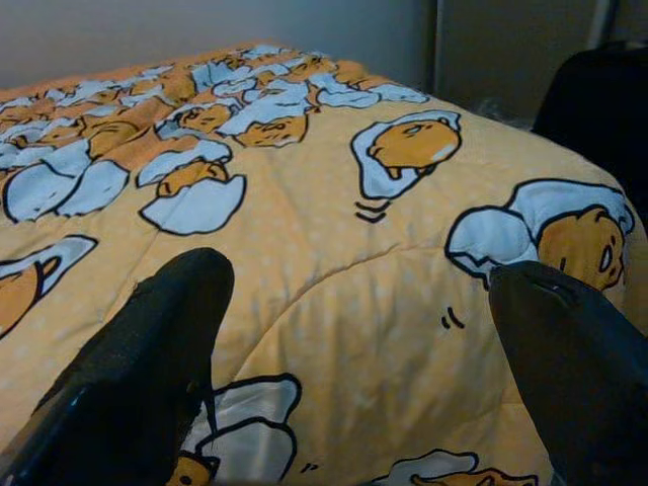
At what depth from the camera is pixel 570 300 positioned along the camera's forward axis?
0.074m

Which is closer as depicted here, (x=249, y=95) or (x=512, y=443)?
(x=512, y=443)

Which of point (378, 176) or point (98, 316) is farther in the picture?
point (378, 176)

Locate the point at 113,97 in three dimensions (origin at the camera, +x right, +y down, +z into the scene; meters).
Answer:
(-0.508, -0.360, 0.996)

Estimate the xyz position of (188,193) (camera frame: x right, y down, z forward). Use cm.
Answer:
(-16.9, -6.6, 51.7)

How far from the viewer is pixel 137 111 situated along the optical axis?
0.793 meters

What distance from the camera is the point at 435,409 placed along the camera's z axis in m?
0.421

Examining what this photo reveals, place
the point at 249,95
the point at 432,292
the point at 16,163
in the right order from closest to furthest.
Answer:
the point at 432,292
the point at 16,163
the point at 249,95

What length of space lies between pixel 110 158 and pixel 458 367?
0.570 m

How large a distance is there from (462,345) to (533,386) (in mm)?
355

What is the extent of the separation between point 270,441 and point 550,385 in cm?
34.0

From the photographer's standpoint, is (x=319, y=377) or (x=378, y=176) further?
(x=378, y=176)

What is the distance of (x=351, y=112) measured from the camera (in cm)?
67.2

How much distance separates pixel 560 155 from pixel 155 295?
555 mm

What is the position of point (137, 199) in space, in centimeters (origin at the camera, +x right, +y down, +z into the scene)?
(-23.4, -5.8, 51.8)

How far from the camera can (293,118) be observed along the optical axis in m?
0.688

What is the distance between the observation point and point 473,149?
518 millimetres

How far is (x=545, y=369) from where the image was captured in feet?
0.253

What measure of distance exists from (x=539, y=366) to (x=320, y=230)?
360 mm

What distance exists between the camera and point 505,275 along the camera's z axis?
0.310 feet

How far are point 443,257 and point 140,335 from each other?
15.02 inches

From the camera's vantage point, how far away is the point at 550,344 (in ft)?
0.250

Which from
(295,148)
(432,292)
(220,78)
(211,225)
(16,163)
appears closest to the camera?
(432,292)
